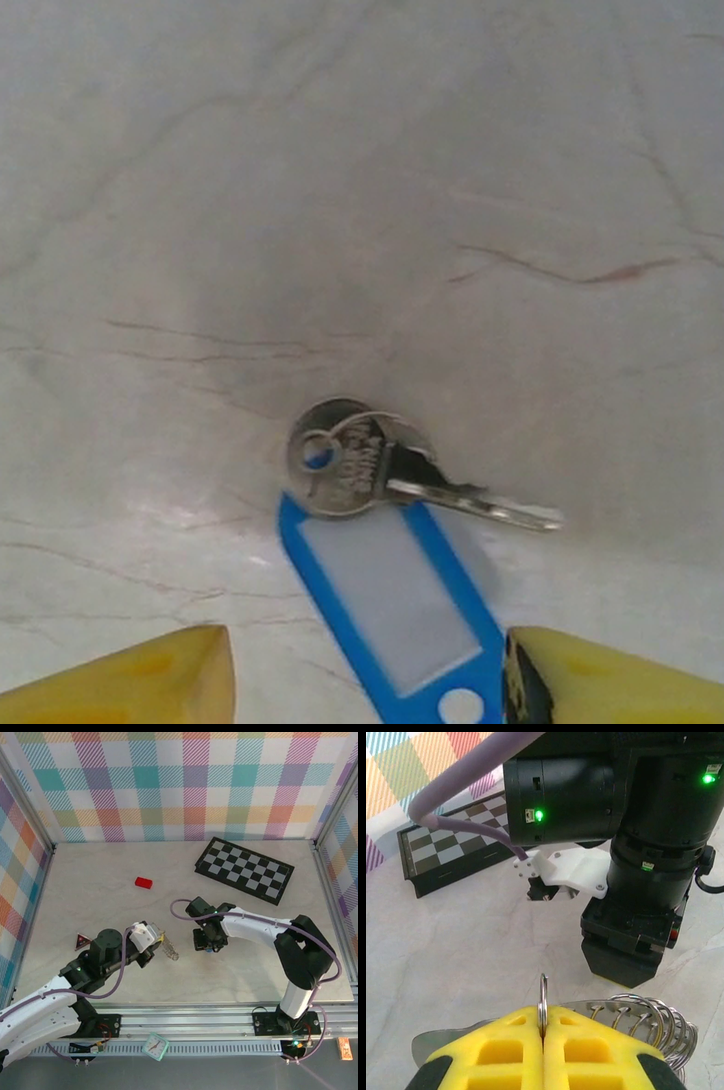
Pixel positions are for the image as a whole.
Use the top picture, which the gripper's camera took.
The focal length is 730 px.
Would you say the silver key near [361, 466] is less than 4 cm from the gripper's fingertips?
yes

